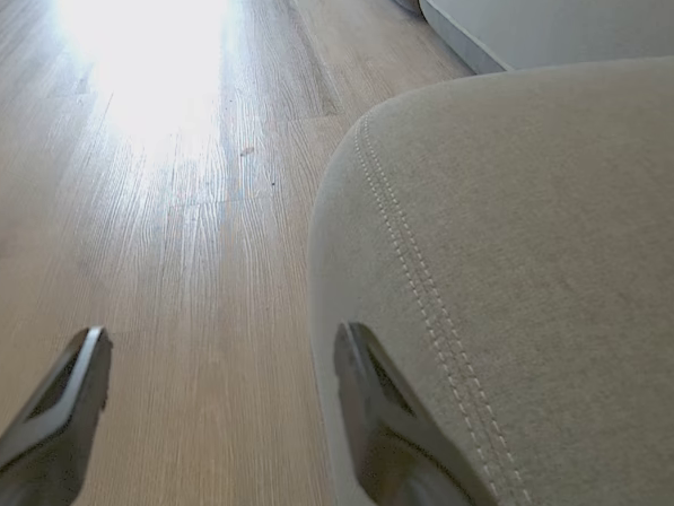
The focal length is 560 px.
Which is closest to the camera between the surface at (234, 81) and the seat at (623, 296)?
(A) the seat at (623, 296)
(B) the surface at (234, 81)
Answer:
(A) the seat at (623, 296)
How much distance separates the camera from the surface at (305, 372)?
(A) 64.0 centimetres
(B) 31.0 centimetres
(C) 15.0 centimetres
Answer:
(A) 64.0 centimetres
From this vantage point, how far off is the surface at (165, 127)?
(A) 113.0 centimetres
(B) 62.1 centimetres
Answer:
(A) 113.0 centimetres
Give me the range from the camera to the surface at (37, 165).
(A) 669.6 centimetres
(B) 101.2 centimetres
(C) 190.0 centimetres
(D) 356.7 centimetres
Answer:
(B) 101.2 centimetres
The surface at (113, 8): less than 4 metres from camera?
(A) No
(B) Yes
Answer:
(B) Yes
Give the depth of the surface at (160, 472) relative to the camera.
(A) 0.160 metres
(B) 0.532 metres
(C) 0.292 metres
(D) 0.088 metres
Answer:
(B) 0.532 metres
